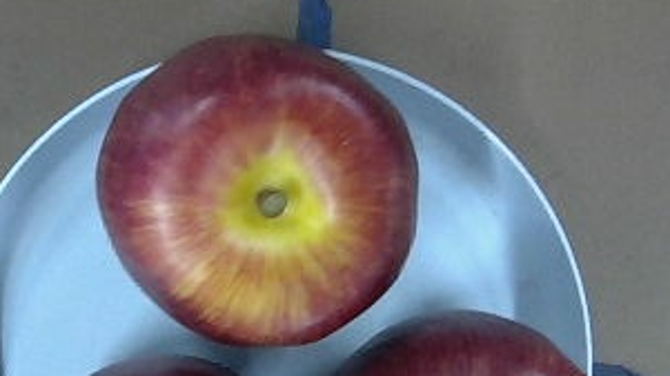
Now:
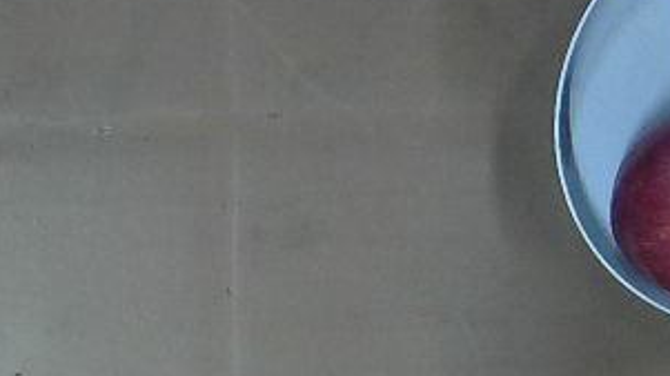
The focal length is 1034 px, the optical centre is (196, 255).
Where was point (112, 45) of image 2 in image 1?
out of view
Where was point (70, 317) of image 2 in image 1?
out of view
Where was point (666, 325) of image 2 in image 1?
out of view
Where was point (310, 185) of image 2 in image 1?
out of view
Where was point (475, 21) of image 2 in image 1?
out of view
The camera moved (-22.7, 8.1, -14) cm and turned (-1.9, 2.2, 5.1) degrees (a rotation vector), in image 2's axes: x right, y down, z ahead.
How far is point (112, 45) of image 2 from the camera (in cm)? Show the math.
Same point in image 1: out of view, so can't triangulate
Depth by eye: about 43.5 cm
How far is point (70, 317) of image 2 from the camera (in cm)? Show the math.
Same point in image 1: out of view, so can't triangulate
Depth by eye: about 45.2 cm
